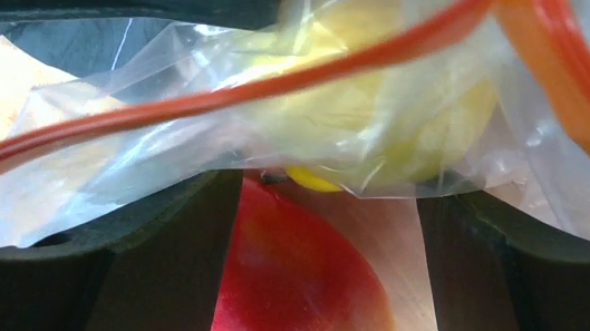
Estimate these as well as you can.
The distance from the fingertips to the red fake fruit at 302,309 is 0.05 m.
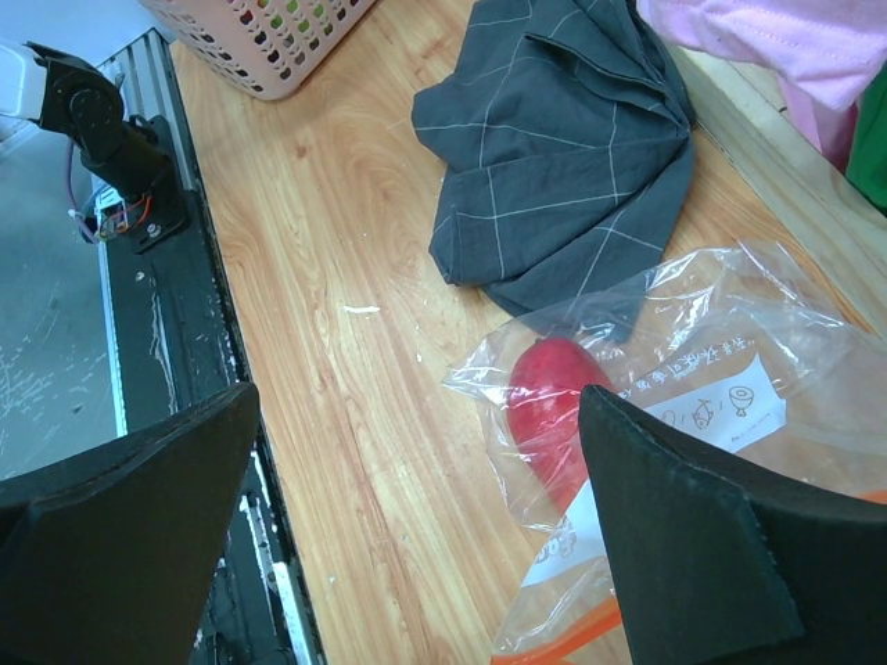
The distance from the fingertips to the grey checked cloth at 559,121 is 0.33 m.
